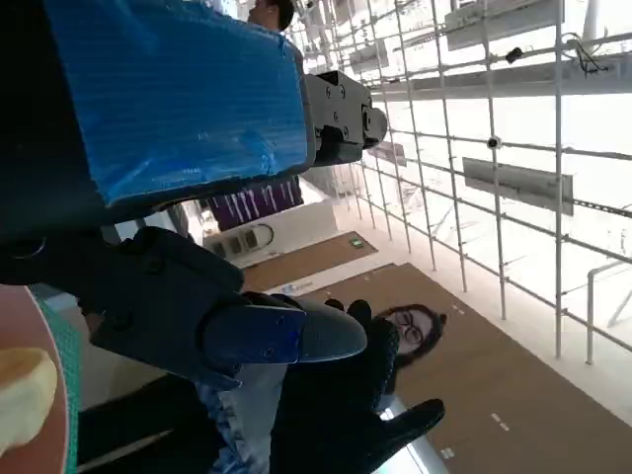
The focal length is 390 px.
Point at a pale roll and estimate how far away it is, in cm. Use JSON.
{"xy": [22, 400], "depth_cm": 21.7}
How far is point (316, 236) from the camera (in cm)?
498.2
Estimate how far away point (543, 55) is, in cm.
237.3
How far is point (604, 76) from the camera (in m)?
2.013
